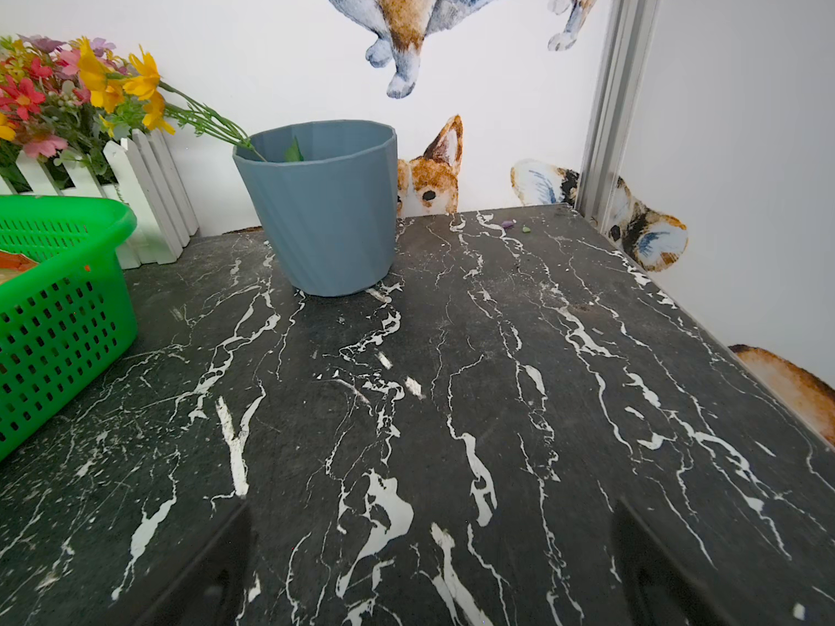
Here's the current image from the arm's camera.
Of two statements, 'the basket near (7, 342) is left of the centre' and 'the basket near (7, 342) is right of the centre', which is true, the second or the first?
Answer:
the first
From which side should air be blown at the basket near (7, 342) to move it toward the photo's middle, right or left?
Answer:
left
